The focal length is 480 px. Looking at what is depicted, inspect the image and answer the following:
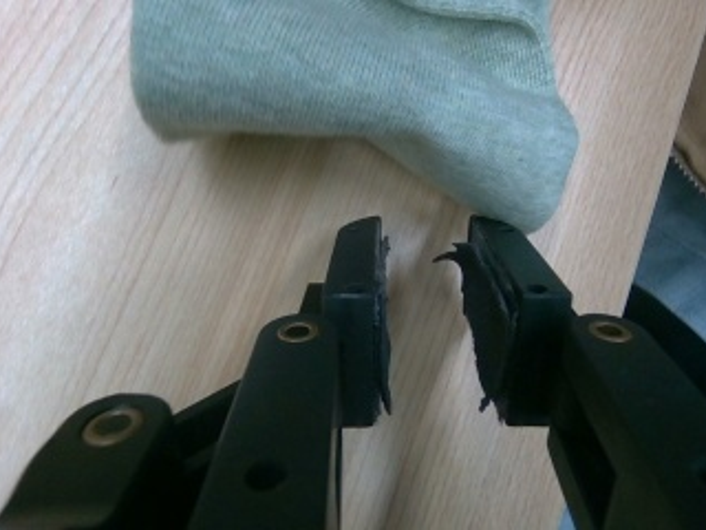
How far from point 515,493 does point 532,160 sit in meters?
0.080

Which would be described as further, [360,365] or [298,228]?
[298,228]

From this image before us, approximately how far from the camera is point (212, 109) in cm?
8.0

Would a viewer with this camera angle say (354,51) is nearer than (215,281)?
Yes

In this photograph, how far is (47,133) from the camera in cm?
10.6

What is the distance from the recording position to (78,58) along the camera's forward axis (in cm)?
10.8

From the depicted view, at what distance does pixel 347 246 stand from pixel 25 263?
0.226 ft

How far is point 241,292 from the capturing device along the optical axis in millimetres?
108

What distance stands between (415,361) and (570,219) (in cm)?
5.3

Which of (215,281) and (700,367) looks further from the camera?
(700,367)

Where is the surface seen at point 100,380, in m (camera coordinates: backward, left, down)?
(-0.105, 0.053, 0.024)

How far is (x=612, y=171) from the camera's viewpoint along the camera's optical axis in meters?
0.119

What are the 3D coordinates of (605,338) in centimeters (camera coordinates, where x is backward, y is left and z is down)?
(-5.8, -3.2, 0.9)

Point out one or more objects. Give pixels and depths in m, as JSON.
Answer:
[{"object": "cloth", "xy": [365, 91], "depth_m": 0.080}]

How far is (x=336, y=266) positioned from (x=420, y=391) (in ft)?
0.148

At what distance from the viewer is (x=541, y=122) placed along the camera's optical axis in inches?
3.28

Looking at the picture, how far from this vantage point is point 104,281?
106 mm

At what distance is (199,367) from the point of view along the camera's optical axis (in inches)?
4.20
